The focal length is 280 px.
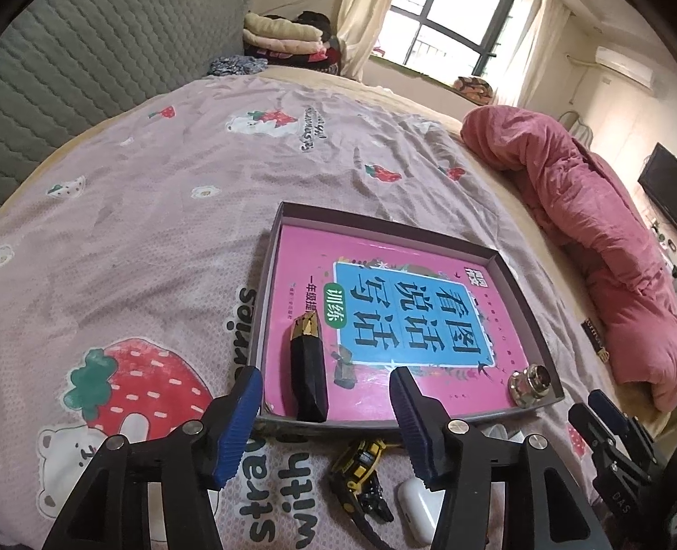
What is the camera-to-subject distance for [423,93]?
7.799 feet

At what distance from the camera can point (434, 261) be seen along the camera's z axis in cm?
34.5

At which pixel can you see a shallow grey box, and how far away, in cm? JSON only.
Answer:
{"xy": [417, 313], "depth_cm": 27.0}

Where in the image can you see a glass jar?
(531, 385)

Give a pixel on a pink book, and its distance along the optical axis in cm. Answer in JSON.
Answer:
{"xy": [378, 306], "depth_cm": 26.5}

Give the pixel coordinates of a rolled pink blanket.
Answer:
(606,242)

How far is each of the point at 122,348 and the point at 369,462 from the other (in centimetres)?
19.2

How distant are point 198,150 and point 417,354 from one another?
0.423 meters

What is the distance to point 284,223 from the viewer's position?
310mm

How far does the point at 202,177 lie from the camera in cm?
33.2

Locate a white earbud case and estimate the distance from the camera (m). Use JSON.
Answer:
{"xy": [417, 506], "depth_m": 0.140}

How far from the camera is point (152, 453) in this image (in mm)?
56

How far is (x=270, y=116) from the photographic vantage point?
548mm

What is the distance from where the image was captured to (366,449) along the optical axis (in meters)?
0.152

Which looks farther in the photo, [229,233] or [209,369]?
[229,233]

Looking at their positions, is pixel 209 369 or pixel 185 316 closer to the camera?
pixel 209 369

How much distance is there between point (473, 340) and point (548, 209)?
2.195 feet

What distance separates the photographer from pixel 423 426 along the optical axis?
7.5 centimetres

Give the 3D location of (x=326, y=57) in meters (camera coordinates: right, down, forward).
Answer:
(-0.062, -1.444, 1.444)

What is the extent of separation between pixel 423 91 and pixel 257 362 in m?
3.092

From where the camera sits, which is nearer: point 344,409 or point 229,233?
point 344,409

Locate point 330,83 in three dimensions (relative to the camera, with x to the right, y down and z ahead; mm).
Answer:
(-30, -963, 1170)
